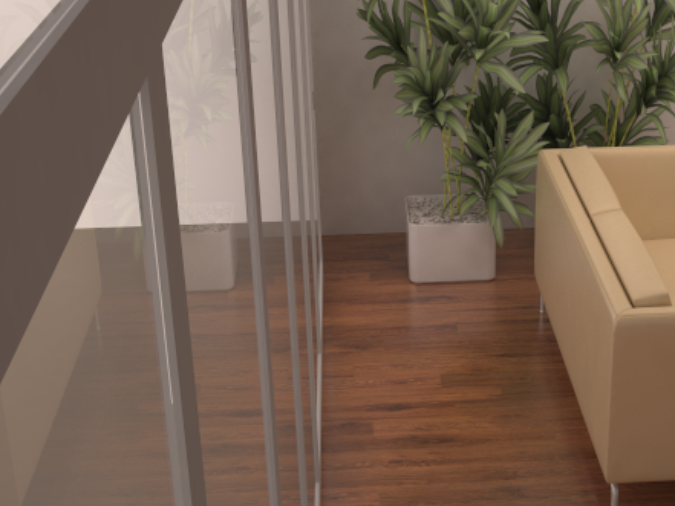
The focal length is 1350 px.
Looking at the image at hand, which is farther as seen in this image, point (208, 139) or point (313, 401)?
point (313, 401)

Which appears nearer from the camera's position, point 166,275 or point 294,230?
point 166,275

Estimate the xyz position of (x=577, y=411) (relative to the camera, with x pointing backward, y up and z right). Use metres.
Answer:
(-5.37, -0.64, 0.97)

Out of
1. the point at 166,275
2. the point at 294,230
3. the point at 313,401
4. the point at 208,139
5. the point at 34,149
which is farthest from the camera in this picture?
the point at 313,401

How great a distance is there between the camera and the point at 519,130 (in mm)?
6361

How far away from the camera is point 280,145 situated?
125 inches

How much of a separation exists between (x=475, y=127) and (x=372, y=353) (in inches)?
55.3

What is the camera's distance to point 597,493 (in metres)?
4.81

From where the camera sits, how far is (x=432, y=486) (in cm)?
490

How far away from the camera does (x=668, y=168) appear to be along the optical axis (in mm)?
5916

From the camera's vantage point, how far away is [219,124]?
5.55 feet

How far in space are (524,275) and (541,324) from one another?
1.87ft

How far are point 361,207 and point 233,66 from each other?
529 cm

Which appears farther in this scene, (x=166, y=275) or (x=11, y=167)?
(x=166, y=275)

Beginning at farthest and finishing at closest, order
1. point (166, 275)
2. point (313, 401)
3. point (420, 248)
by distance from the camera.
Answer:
point (420, 248) > point (313, 401) > point (166, 275)

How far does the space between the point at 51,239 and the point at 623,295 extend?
3.94 meters

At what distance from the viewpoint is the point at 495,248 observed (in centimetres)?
658

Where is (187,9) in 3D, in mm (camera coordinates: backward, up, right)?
(-1400, 247, -151)

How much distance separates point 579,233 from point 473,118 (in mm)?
1740

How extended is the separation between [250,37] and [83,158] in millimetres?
1554

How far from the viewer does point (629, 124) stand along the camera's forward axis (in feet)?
21.3

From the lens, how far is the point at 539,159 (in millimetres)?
5932

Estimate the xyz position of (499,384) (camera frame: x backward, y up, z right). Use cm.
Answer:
(-562, -55, 68)
